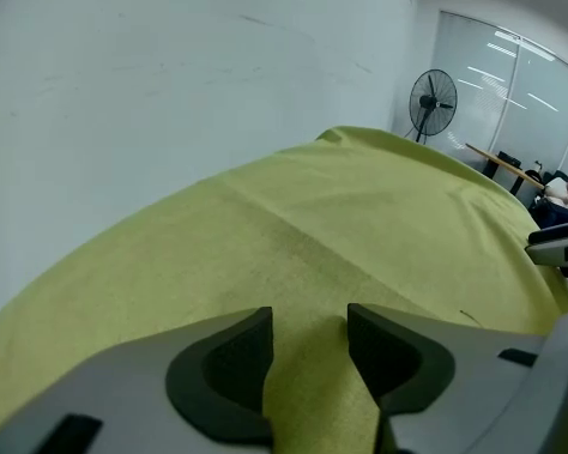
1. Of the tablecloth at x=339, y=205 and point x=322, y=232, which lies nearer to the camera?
Closer: point x=322, y=232
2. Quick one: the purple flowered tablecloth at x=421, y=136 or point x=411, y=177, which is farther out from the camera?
No purple flowered tablecloth in view, so I can't say.
